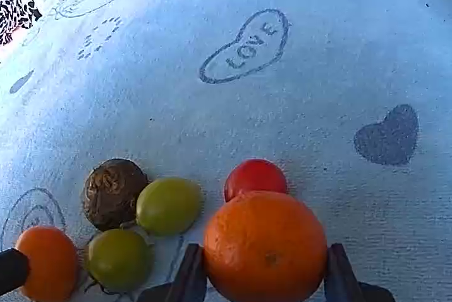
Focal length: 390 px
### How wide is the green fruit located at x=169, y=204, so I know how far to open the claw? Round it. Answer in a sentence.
To grasp the green fruit located at x=169, y=204, the gripper must open about 3 centimeters.

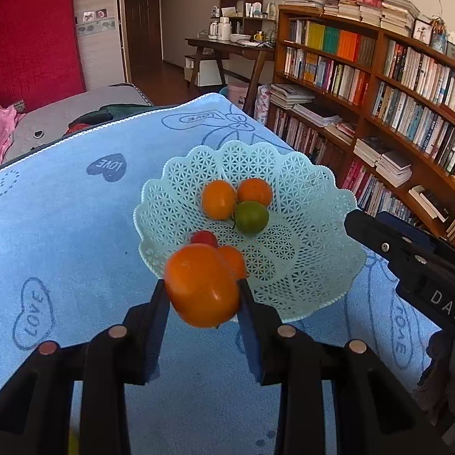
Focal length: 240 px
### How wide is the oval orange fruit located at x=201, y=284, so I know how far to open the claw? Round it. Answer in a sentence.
To grasp the oval orange fruit located at x=201, y=284, the gripper must open about 3 centimeters.

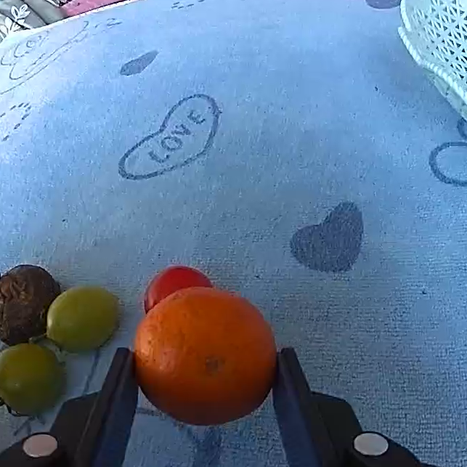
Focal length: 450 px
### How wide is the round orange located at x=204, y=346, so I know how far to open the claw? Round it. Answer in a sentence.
To grasp the round orange located at x=204, y=346, the gripper must open about 4 centimeters.

